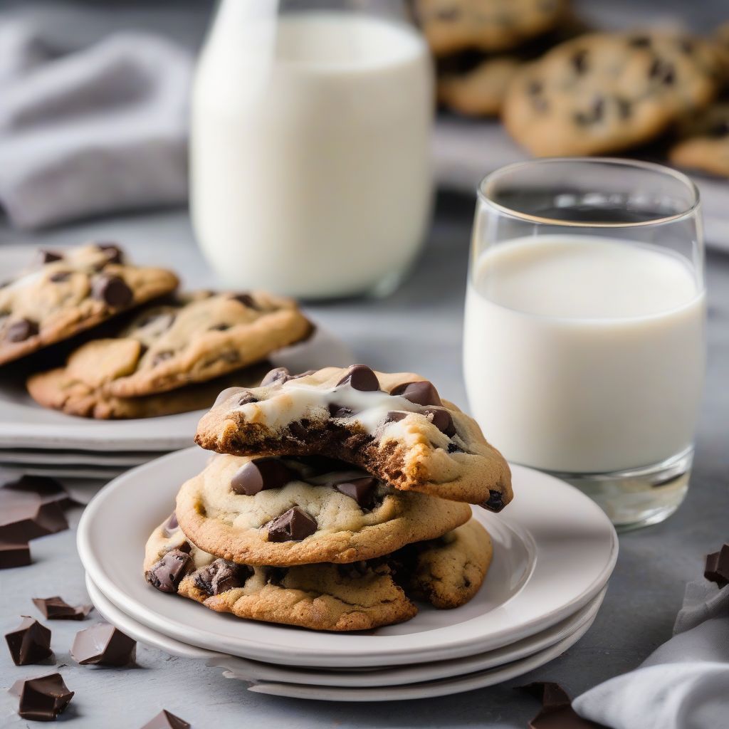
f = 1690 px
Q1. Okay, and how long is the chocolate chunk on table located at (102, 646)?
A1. 1.7 cm.

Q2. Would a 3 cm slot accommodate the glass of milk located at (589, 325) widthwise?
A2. No.

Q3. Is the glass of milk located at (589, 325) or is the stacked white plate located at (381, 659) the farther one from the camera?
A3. The glass of milk.

